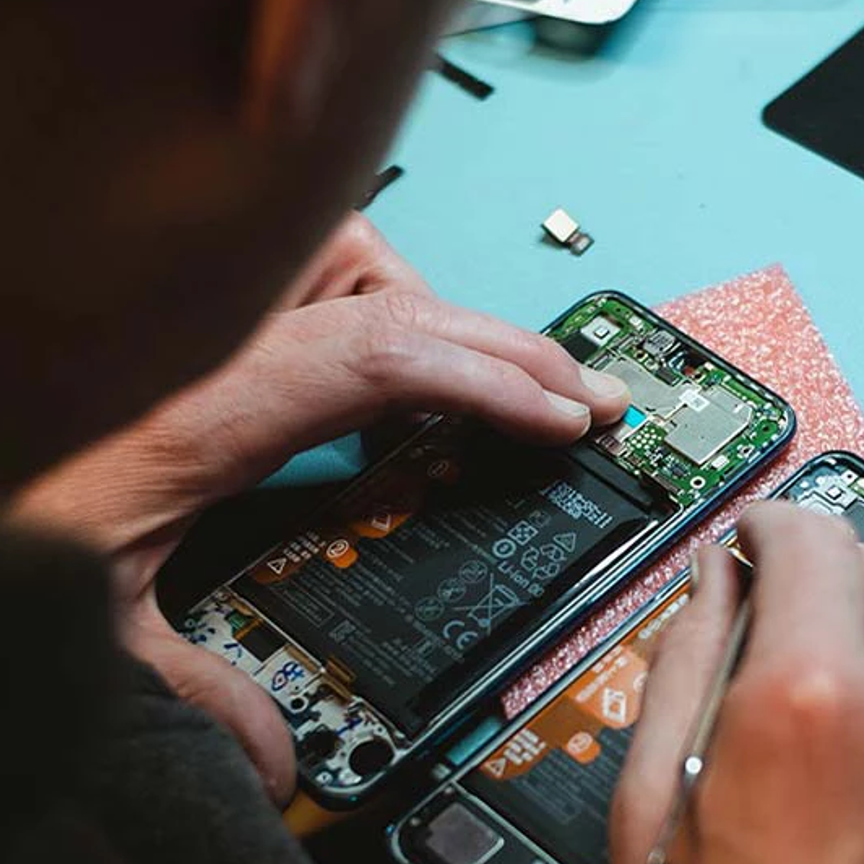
Input: distance camera the disassembled smartphone at [580, 744]
Output: Maybe 0.441 metres.
Input: Is the pink anti-static bubble wrap less than 1.1 metres away from where the picture was taken? Answer yes or no.
Output: Yes.
Input: The motherboard at [673, 401] is how far from the pink anti-static bubble wrap at [786, 371]?
Output: It comes to 0.039 metres.
Input: Work out how far the motherboard at [673, 401] is from the camera's viewpoint.
Output: It's about 0.500 metres away.
Input: Is point [62, 23] nearer the camera than point [700, 522], or is it the reverse?
Output: Point [62, 23], by the look of it.
Input: Depth of point [69, 72] from the viewer?
Output: I'd estimate 0.253 metres.
